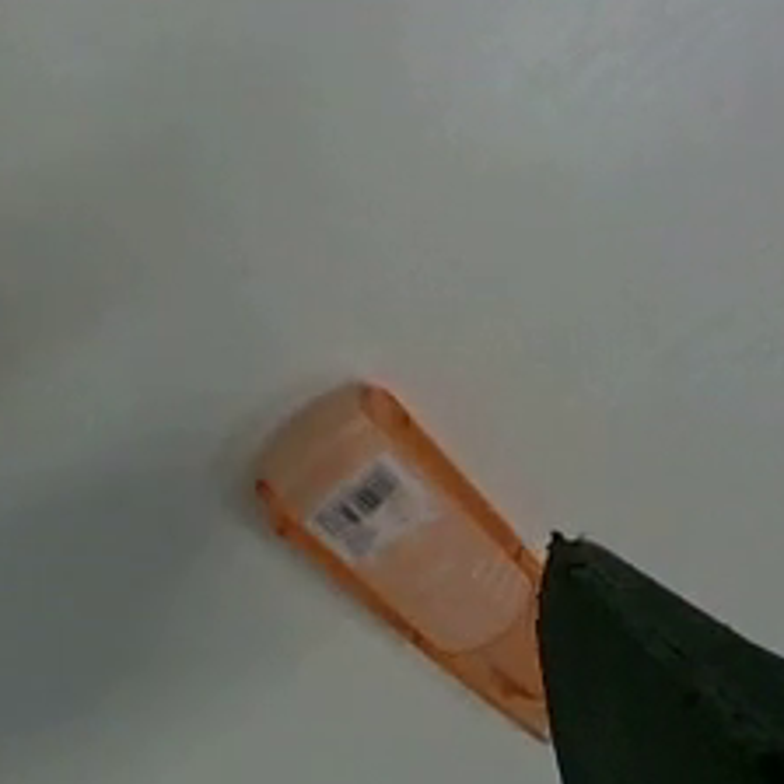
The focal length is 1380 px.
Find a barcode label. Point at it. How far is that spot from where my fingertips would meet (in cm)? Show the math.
Where the fingertips would meet: pixel (192, 568), depth ≈ 14.9 cm
Barcode label: pixel (386, 498), depth ≈ 21.0 cm
Ahead = object depth − fingertip depth = 21.0 − 14.9 = 6.1 cm
Right of the fingertips ≈ 2.7 cm
Down from the fingertips ≈ -0.3 cm
Straight-line distance = √(ahead² + right² + down²) = √(6.1² + 2.7² + (-0.3)²) = 6.7 cm
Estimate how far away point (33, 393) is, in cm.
20.3
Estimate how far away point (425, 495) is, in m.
0.212
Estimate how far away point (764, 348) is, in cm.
22.9
